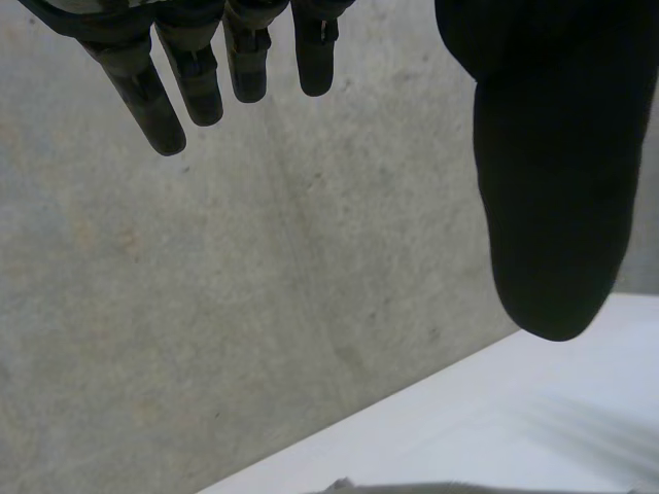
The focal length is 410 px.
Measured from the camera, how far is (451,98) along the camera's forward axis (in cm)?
81.0

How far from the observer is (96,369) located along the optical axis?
1.921 feet

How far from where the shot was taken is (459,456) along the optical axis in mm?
521

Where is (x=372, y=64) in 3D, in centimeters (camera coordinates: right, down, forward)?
(7.8, -34.8, 75.1)

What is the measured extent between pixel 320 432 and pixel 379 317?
8.81 inches

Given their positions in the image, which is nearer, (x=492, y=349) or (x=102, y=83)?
(x=102, y=83)

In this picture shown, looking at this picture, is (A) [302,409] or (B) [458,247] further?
(B) [458,247]

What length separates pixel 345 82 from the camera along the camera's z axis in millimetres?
731

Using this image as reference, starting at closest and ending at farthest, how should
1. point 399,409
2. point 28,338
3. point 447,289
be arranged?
1. point 28,338
2. point 399,409
3. point 447,289

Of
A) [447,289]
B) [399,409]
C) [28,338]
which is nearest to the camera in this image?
[28,338]

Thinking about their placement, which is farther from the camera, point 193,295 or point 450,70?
point 450,70

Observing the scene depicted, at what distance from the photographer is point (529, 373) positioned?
0.676 metres

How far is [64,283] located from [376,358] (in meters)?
0.516

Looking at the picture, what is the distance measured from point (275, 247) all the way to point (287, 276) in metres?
0.053

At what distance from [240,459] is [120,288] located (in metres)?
0.331

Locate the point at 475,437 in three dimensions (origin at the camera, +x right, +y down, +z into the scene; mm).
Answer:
(198, 257, 550)

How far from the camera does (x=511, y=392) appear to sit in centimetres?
63.3

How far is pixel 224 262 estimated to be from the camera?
652mm

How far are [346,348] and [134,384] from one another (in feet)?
1.131

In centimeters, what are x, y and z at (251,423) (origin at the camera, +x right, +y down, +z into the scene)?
(-12.9, 28.4, 65.9)

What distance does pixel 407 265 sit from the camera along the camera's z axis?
2.517 feet

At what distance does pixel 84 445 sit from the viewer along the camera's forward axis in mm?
578

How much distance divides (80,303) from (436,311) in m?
0.604
